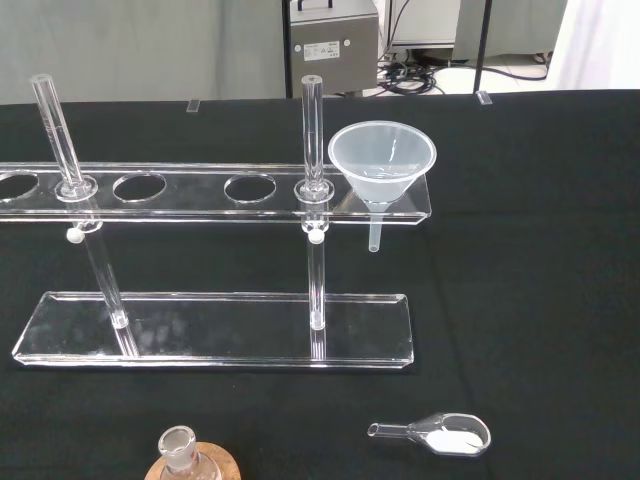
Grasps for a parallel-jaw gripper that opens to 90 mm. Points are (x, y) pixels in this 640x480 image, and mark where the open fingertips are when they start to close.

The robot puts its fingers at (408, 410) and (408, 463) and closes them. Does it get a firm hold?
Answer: Yes

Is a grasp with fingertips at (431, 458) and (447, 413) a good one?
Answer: Yes

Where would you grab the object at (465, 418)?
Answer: [[430, 403], [440, 475]]

